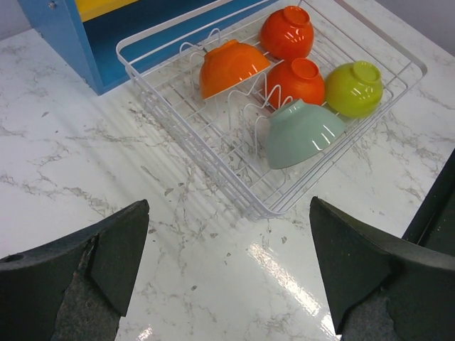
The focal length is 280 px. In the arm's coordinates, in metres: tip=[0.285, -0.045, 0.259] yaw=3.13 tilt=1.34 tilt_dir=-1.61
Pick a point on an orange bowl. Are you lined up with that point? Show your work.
Orange bowl: pixel (236, 60)
Going straight down, the gripper lands at: (205, 268)
Gap right in the image ≈ 0.028 m
Gap up in the image ≈ 0.265 m
Image right, in the arm's axes = (cos(yaw), sin(yaw)) = (cos(3.13), sin(3.13)) = (-1.000, 0.012)
Image up, in the arm's axes = (-sin(yaw), cos(yaw)) = (-0.012, -1.000)
Move = gap right * image right + gap up * image up = 0.028 * (-1.000, 0.012) + 0.265 * (-0.012, -1.000) = (-0.031, -0.265) m
New position = tip + move = (0.285, -0.045) + (-0.031, -0.265) = (0.254, -0.310) m
Length of the move = sqrt((-0.031)^2 + (-0.265)^2) = 0.267 m
Lined up (within 0.02 m)? 0.267 >= 0.02, so no
